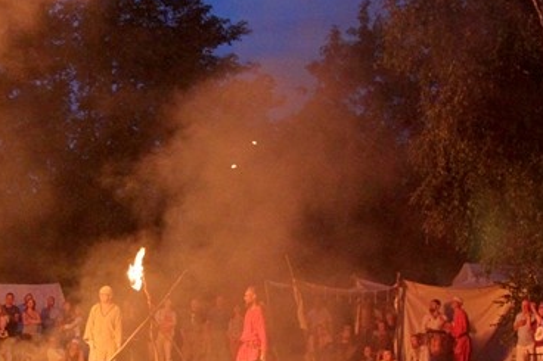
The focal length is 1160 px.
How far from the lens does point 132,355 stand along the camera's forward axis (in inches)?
840

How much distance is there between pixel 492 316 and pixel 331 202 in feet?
52.9

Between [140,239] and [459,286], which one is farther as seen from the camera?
[140,239]

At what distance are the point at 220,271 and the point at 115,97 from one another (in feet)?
40.0

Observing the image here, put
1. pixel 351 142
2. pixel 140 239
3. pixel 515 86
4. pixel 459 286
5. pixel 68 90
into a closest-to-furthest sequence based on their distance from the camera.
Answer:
pixel 515 86
pixel 459 286
pixel 140 239
pixel 68 90
pixel 351 142

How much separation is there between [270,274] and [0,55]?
1328cm

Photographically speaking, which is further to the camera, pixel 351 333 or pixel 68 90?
pixel 68 90

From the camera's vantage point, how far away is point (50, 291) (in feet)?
88.0

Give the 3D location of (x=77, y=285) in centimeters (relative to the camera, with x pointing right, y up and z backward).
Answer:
(-588, -319, -3500)

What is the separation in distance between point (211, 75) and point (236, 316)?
1934 cm

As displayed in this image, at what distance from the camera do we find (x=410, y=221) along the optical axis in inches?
1612

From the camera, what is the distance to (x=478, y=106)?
2161 cm

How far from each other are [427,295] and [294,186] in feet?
40.5

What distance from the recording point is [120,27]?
38792mm

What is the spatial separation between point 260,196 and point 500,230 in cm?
917

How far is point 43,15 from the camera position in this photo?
122 feet

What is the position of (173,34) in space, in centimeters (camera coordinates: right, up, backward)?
(-333, 497, -3953)

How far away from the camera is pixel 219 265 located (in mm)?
27076

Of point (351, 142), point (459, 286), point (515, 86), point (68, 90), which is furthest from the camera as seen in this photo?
point (351, 142)

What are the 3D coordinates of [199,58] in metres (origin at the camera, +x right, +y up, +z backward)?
(-2.43, 4.16, -39.58)

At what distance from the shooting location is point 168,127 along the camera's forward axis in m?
37.6

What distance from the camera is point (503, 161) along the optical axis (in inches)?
856
